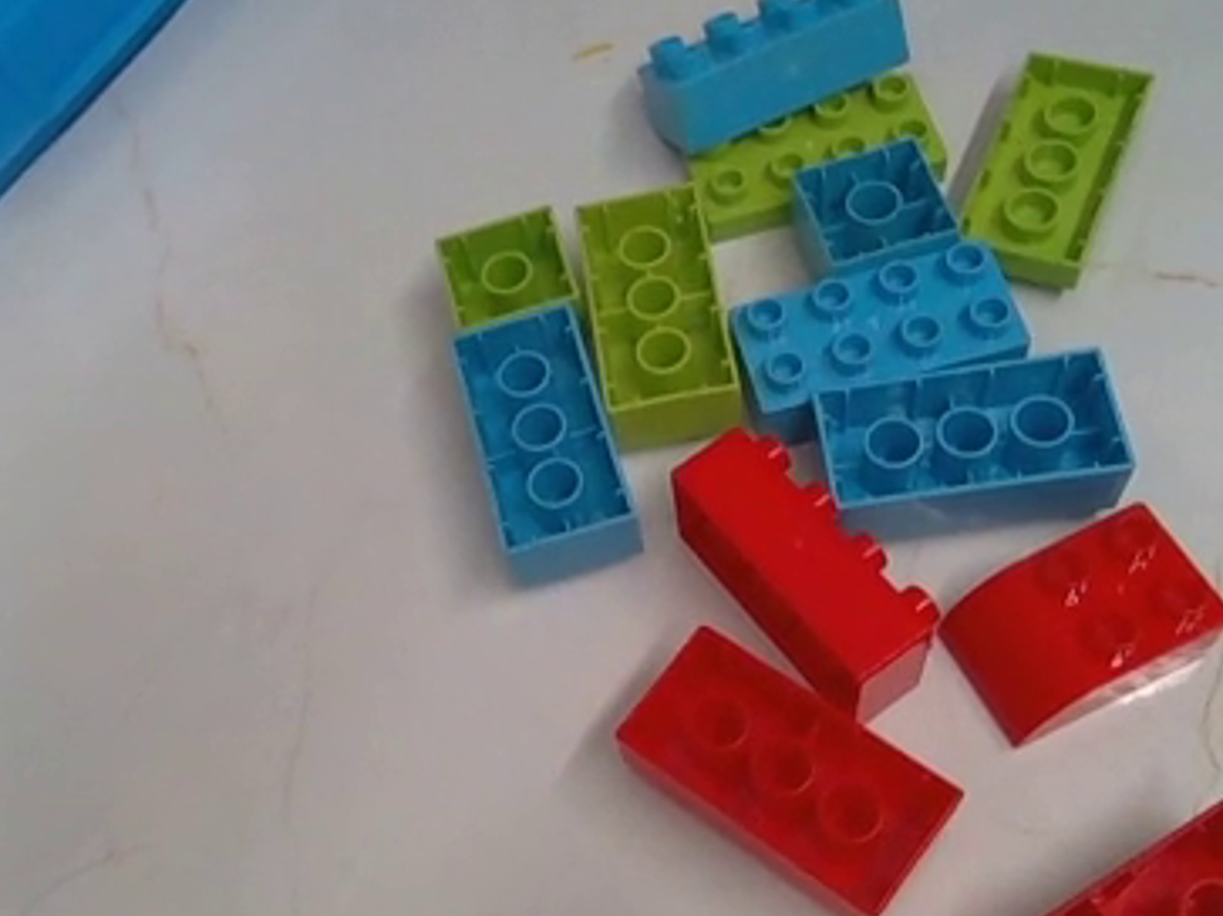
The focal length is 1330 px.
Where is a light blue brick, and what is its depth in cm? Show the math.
Pixel: (968, 446)
Edges: (831, 469), (1122, 428)
Apparent size = sqrt((1122 - 831)**2 + (469 - 428)**2) = 294 px
True size ~ 6.2 cm
Distance = focal length * true size / apparent size = 1330 * 6.2 / 294 = 28.0 cm
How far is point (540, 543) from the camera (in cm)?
30.1
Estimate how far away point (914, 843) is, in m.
0.26
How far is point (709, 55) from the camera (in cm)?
35.1
